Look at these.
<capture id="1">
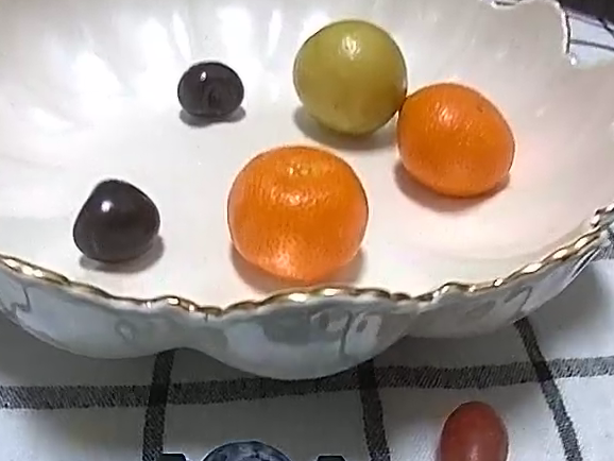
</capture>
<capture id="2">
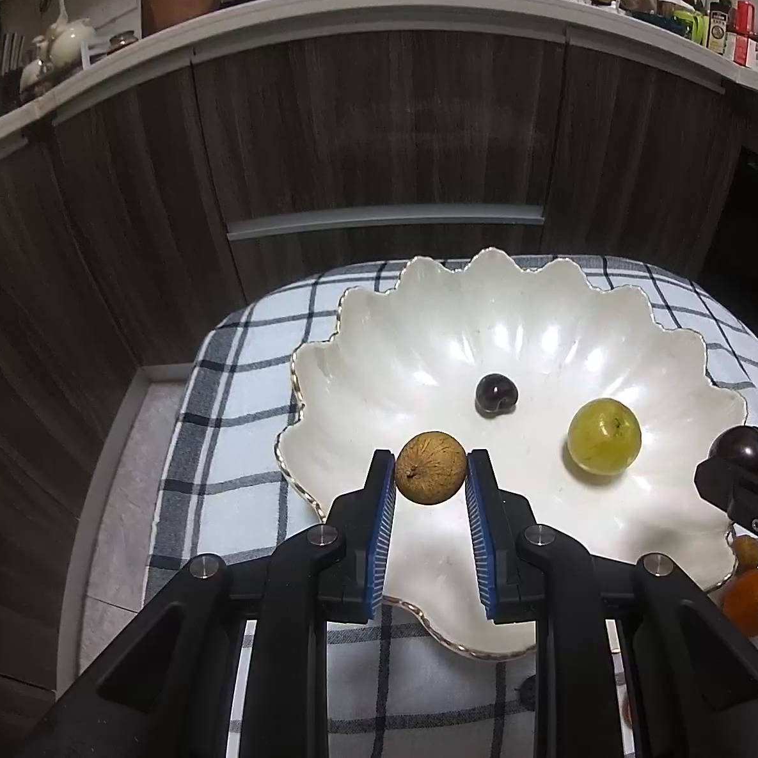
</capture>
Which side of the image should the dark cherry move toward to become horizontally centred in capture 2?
Left
